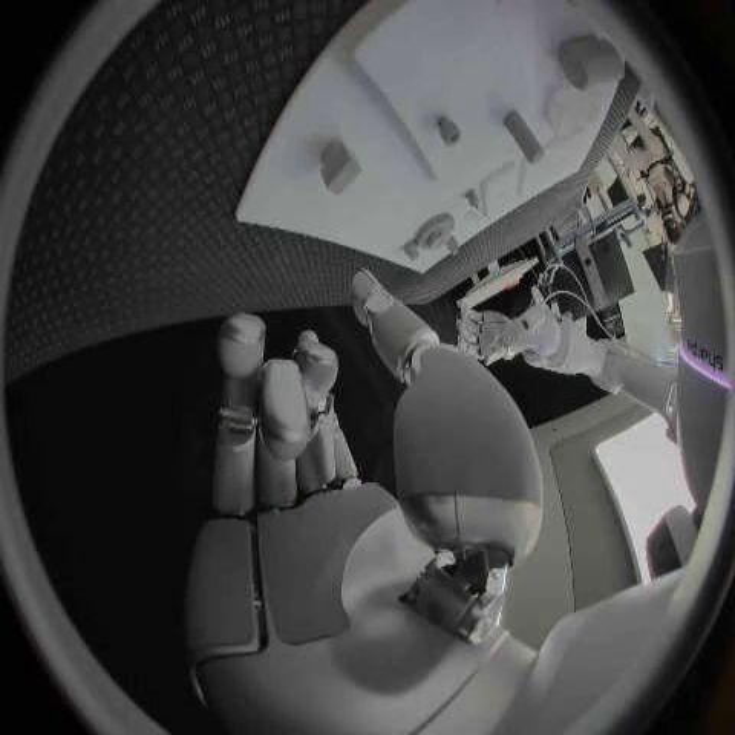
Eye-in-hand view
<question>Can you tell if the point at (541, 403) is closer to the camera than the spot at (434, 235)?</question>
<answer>No.</answer>
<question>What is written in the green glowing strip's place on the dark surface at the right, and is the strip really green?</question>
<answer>The glowing strip is purple, not green, and the lettering by it seems to read "sharpa".</answer>
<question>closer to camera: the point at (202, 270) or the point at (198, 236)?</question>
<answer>point at (198, 236)</answer>
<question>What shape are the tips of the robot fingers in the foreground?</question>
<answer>The fingertips are rounded.</answer>
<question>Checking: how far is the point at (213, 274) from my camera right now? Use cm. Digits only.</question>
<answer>15.2</answer>
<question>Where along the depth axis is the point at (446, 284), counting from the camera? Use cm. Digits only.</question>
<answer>64.8</answer>
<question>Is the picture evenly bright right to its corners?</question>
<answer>No, the corners are dark, with a round fisheye-like view in the middle.</answer>
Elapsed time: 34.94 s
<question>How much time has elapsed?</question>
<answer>The elapsed time is 34.94 s.</answer>
